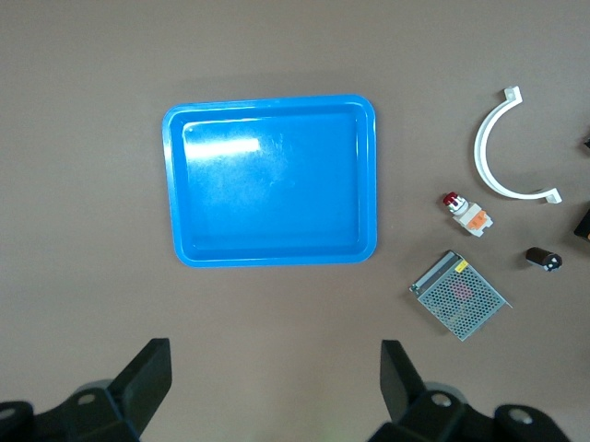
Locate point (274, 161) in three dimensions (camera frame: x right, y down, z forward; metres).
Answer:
(-0.039, -0.105, 0.592)

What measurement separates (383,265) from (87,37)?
61.4cm

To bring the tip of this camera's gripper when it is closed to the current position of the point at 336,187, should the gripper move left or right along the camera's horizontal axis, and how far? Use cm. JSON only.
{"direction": "right", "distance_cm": 7.4}

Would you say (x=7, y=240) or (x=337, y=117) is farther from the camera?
(x=7, y=240)

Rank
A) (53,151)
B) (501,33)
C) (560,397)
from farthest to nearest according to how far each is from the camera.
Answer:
(560,397), (53,151), (501,33)

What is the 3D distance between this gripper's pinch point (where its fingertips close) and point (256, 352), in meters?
0.520

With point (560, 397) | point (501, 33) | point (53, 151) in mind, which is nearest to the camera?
point (501, 33)

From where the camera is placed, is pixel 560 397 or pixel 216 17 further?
pixel 560 397

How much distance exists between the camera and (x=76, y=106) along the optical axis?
588mm

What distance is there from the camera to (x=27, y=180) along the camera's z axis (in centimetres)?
61.2

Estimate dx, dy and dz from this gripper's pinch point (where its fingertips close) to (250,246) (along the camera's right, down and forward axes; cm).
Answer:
(-7.2, -2.5, 45.4)

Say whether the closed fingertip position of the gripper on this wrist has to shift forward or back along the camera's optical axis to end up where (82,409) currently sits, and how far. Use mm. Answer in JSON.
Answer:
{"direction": "back", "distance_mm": 64}

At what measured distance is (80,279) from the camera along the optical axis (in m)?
0.639

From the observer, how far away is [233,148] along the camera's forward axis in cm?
59.1

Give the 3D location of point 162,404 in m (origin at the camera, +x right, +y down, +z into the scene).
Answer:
(-0.258, 0.343, 0.677)

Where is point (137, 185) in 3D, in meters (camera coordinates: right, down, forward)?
(-0.273, -0.067, 0.607)

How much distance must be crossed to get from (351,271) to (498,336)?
0.289 meters

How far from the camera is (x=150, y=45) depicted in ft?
1.864

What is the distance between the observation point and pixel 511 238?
1.974 feet

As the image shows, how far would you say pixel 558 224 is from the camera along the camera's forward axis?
59.5cm

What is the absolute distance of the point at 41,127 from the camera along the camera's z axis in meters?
0.596

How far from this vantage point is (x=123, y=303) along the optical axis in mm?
644

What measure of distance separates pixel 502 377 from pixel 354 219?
400 millimetres

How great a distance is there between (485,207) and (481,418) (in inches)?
22.11

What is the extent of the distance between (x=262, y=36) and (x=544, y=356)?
734mm

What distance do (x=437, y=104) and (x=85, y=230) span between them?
633mm

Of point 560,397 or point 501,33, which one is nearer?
point 501,33
